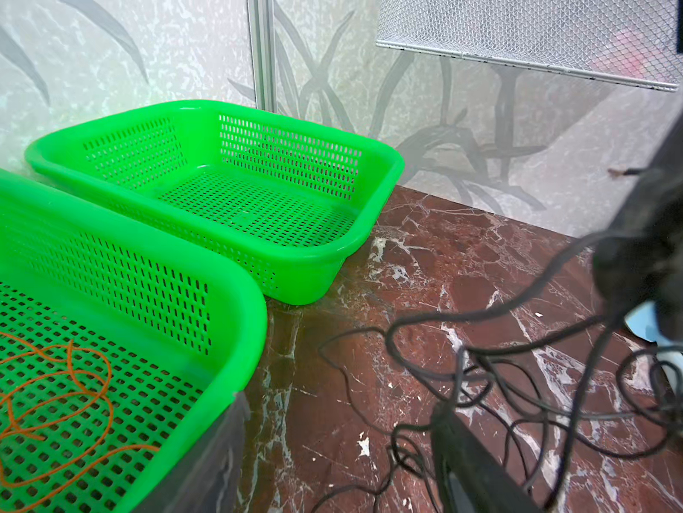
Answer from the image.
[request] Quick one: the spot at pixel (164, 421) or the spot at pixel (564, 400), which is farther out from the camera?
[reply] My answer is the spot at pixel (564, 400).
[request] The spot at pixel (140, 479) — depth?
[reply] 10.9 cm or so.
[request] Can you tell how far the spot at pixel (628, 36) is from the camera?
[reply] Approximately 31.1 cm.
[request] Report the point-to-point distance between the spot at pixel (140, 479) and the spot at pixel (164, 421).
[reply] Close to 11.2 cm.
[request] Is the spot at pixel (223, 403) more distant from the camera than 10 cm? Write 1 for yes and 0 for no.
[reply] 1
[request] Let me know the depth of the spot at pixel (564, 177).
[reply] Its depth is about 48.2 cm.
